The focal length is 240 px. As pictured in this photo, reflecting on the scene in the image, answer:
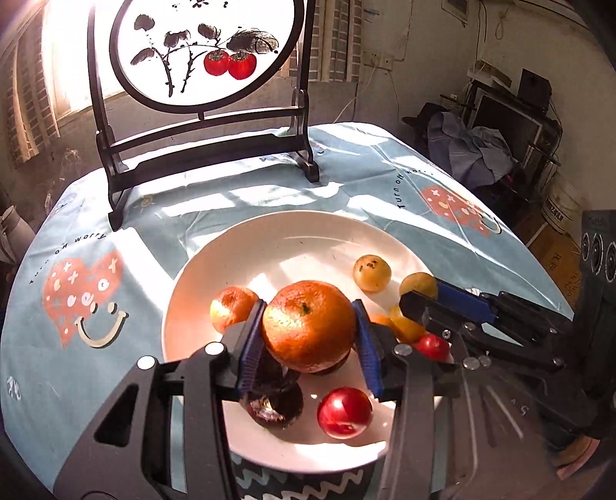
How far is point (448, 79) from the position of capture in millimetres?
974

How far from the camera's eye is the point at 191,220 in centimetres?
29.2

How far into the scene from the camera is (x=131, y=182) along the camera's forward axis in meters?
0.309

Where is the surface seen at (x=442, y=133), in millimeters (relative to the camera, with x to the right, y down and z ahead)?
(626, -514, 884)

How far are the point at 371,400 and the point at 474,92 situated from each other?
1633 millimetres

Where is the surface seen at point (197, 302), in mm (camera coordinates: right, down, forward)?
(-102, 53, 196)

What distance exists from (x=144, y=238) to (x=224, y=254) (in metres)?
0.135

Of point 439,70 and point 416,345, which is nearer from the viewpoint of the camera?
point 416,345

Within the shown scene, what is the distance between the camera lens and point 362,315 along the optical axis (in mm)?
105

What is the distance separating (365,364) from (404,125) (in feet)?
4.467

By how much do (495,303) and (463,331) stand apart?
0.061 m

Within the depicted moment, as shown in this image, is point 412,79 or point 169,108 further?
point 412,79

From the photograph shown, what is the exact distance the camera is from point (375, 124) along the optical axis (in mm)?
1068

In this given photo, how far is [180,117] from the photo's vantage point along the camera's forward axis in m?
0.746

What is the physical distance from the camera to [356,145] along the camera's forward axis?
49.9 cm

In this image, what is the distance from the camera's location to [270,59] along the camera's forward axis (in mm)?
265

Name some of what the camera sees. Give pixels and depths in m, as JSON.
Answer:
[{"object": "large orange", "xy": [308, 327], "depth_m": 0.092}, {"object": "pale blue printed cloth", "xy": [385, 181], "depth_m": 0.387}, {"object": "white plate", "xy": [270, 246], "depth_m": 0.260}]

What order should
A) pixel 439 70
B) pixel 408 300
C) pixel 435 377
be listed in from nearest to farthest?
pixel 435 377, pixel 408 300, pixel 439 70
